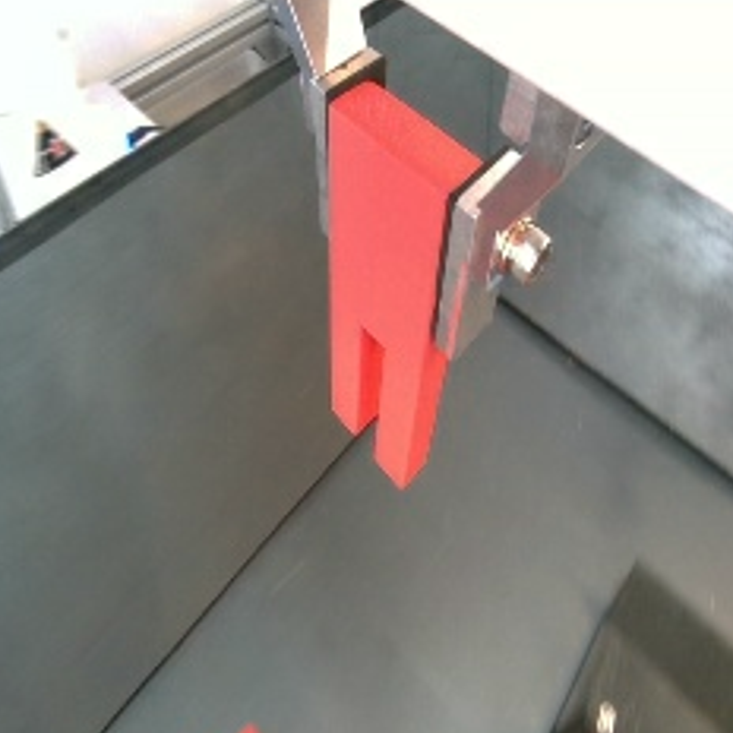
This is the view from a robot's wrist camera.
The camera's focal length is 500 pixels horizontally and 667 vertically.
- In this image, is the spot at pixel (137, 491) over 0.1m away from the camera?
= yes
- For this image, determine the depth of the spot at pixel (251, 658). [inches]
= 13.3
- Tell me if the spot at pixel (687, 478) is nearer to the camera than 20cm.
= no
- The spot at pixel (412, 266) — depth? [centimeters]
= 12.6
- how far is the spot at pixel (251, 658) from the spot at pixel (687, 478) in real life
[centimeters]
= 35.8
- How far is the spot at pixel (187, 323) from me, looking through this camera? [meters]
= 0.339
